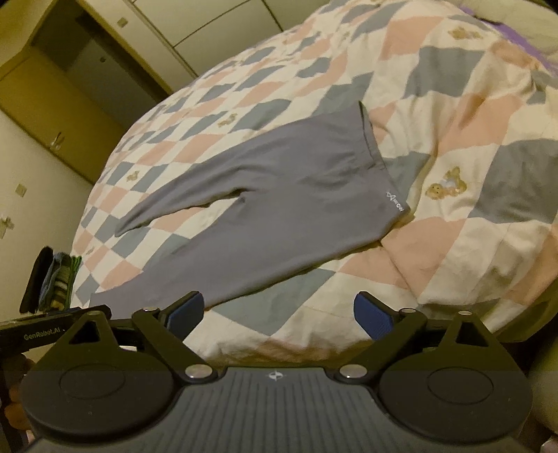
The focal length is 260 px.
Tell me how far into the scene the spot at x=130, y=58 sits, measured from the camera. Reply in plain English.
The depth is 2.49m.

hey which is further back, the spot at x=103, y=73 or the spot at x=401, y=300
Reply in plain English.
The spot at x=103, y=73 is the farther one.

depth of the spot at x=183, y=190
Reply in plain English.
The depth is 0.70m.

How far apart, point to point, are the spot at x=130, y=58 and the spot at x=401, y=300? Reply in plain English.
About 3.92m, straight-line.

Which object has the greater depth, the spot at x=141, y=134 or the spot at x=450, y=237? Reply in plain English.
The spot at x=141, y=134.

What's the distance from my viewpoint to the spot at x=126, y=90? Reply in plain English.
2.77m from the camera.

